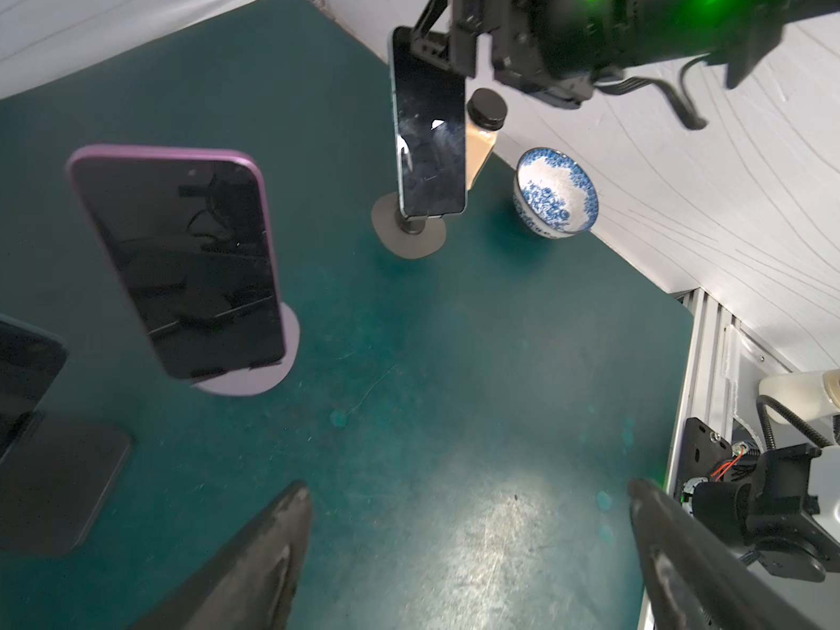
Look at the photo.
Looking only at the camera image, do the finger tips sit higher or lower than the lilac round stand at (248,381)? lower
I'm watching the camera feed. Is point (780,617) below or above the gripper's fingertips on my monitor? below
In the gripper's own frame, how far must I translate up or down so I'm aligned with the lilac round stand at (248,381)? down: 10 cm
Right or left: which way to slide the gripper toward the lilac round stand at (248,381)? left
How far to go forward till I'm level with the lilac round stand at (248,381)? 17 cm
